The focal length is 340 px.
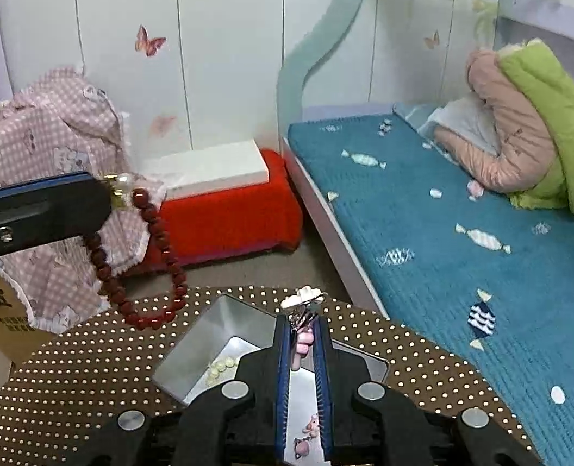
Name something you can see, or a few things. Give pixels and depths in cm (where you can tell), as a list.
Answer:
- tin [213,323]: 26.5 cm
- pink charm [304,344]
- red bracelet [148,264]

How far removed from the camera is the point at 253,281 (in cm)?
130.5

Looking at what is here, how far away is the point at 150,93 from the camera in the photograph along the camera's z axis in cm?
118.1

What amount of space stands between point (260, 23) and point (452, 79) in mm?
981

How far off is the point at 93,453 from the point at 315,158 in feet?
3.842

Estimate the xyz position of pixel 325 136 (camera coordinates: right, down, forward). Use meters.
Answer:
(0.151, -0.385, 1.297)

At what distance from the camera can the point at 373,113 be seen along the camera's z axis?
4.796 ft

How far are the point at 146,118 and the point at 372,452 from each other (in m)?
1.419

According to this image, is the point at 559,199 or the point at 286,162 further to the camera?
the point at 286,162

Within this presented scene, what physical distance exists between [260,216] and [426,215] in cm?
60.5

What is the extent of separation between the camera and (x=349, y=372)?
0.090 meters

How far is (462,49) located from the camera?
4.332ft

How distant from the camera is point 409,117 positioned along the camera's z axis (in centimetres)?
140.0

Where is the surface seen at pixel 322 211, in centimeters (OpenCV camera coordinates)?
(10.8, -6.9, 103.8)

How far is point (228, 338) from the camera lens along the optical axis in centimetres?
29.0

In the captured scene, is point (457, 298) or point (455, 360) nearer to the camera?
point (455, 360)

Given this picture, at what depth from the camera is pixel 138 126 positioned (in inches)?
49.16

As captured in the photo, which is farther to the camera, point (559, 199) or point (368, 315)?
point (559, 199)
